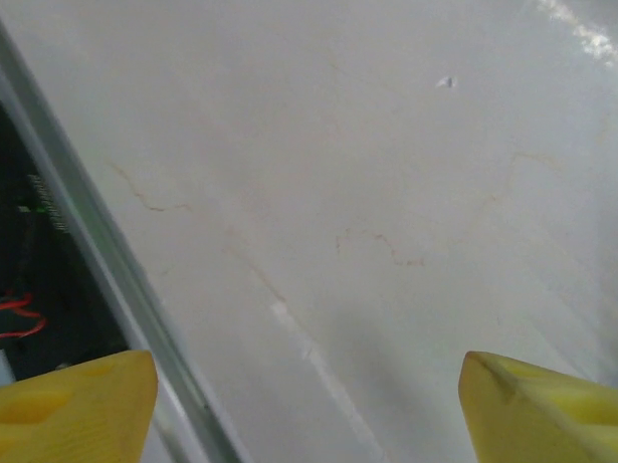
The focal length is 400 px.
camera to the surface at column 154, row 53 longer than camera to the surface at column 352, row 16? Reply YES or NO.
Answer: YES.
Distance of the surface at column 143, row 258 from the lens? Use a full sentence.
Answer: As far as I can tell, the surface at column 143, row 258 is 203 mm from the camera.
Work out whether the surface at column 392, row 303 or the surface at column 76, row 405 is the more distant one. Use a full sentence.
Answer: Ranking the surface at column 392, row 303 and the surface at column 76, row 405 by depth, the farther comes out as the surface at column 392, row 303.
